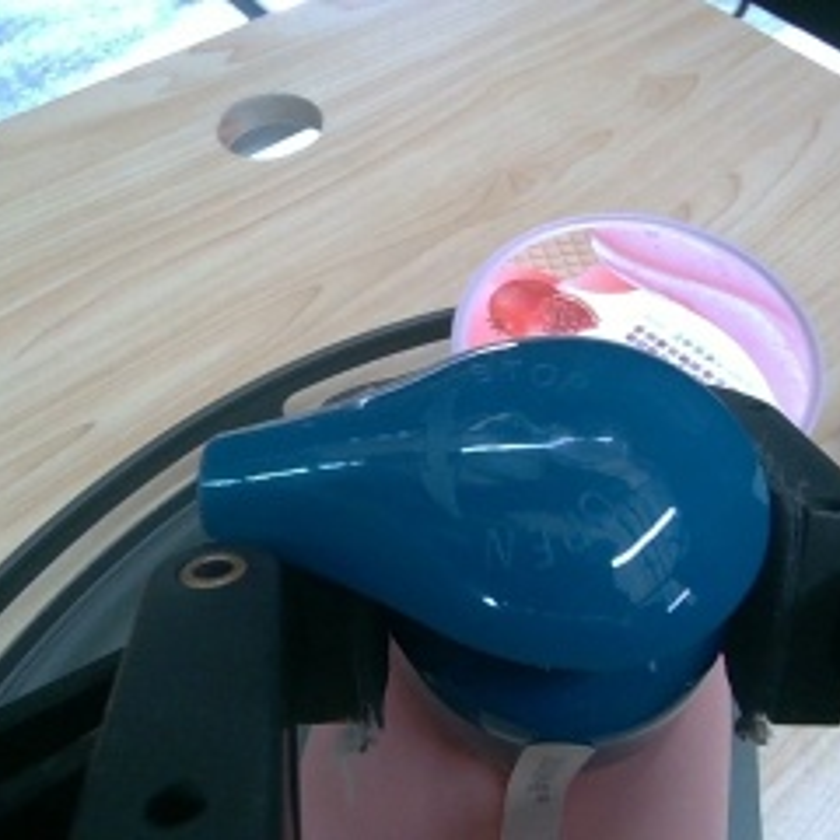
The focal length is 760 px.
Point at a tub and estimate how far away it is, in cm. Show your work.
Position in the image: (642, 323)
Edges: (480, 268), (815, 342)
Size in pixels = √((815 - 480)² + (342 - 268)²) = 343 px
Real size ≈ 9.2 cm
Depth = focal length · real size / size in pixels = 760 · 9.2 / 343 = 20.4 cm
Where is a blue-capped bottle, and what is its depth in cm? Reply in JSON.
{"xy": [502, 502], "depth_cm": 7.4}
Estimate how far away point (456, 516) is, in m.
0.074
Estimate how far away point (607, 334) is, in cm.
19.9
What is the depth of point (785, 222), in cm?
33.1
